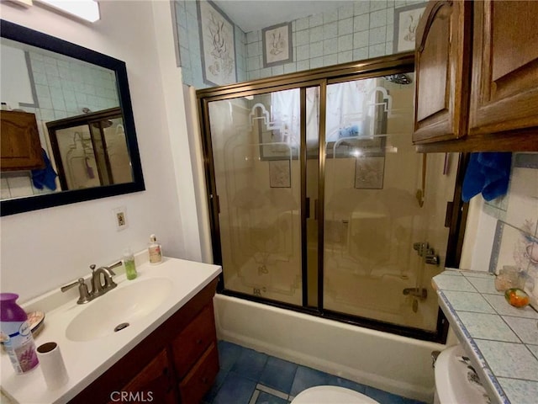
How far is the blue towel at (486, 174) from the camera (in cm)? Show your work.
Opposite edges: (463, 177), (510, 177)
Physical span ≈ 18.5 cm
Span in pixels = 510 - 463 = 47 px
Focal length ≈ 220 px
Depth = focal length × physical span / span in pixels = 220 × 18.5 / 47 = 86.6 cm
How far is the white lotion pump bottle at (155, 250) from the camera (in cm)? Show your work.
Opposite edges: (152, 234), (156, 263)
Physical span ≈ 17.8 cm
Span in pixels = √((156 - 152)² + (263 - 234)²) = 29 px
Depth = focal length × physical span / span in pixels = 220 × 17.8 / 29 = 135.0 cm
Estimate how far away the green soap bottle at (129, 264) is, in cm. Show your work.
Opposite edges: (127, 250), (133, 279)
Physical span ≈ 16.0 cm
Span in pixels = √((133 - 127)² + (279 - 250)²) = 30 px
Depth = focal length × physical span / span in pixels = 220 × 16.0 / 30 = 117.3 cm
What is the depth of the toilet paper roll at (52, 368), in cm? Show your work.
Opposite edges: (44, 342), (59, 388)
Physical span ≈ 12.8 cm
Span in pixels = √((59 - 44)² + (388 - 342)²) = 48 px
Depth = focal length × physical span / span in pixels = 220 × 12.8 / 48 = 58.7 cm
